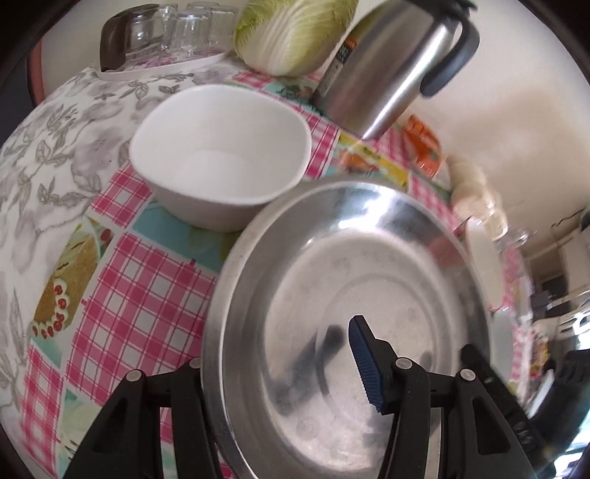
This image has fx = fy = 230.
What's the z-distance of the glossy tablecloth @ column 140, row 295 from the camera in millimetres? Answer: 120mm.
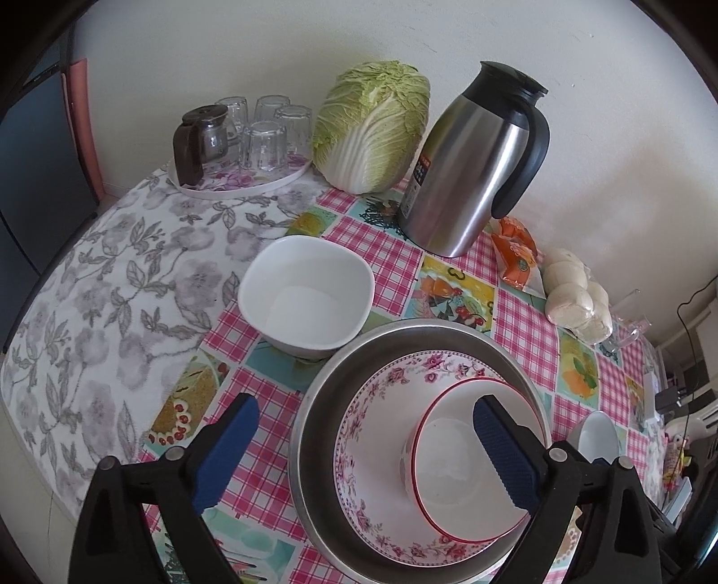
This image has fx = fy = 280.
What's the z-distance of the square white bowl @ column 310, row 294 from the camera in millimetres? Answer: 289mm.
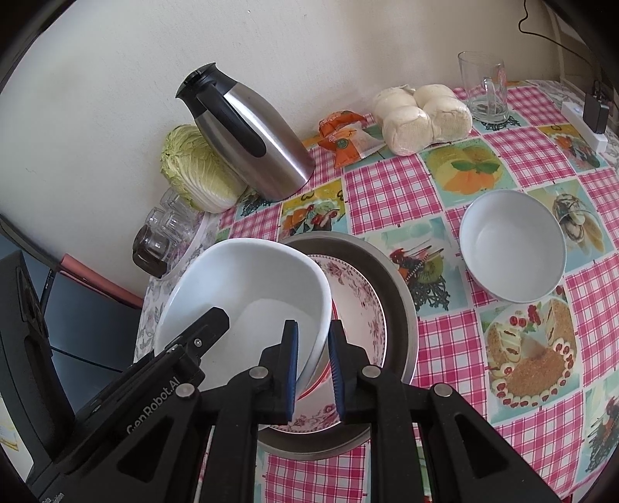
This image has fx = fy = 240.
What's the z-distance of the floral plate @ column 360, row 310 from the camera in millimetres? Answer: 219mm.
